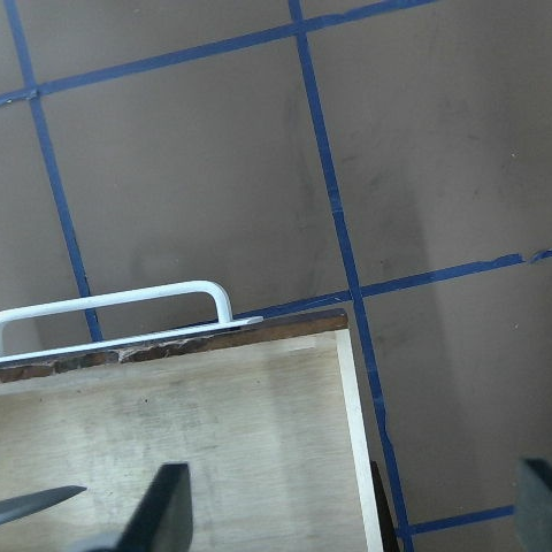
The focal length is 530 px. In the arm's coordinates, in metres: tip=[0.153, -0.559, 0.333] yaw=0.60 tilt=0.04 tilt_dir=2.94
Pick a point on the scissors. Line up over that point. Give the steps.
Scissors: at (35, 503)
Going straight down, the gripper lands at: (337, 352)
Error right in the image ≈ -0.173 m
Error up in the image ≈ -0.076 m
Image right, in the arm's axes = (cos(yaw), sin(yaw)) = (cos(0.60), sin(0.60)) = (0.825, 0.565)
Image up, in the arm's axes = (-sin(yaw), cos(yaw)) = (-0.565, 0.825)
Move = error right × image right + error up × image up = -0.173 × (0.825, 0.565) + (-0.076) × (-0.565, 0.825) = (-0.100, -0.160) m
Target = tip + move = (0.153, -0.559) + (-0.100, -0.160) = (0.053, -0.719) m
Distance to move = √((-0.100)² + (-0.160)²) = 0.189 m
Lined up before the move (within 0.02 m)? 0.189 ≥ 0.02, so no
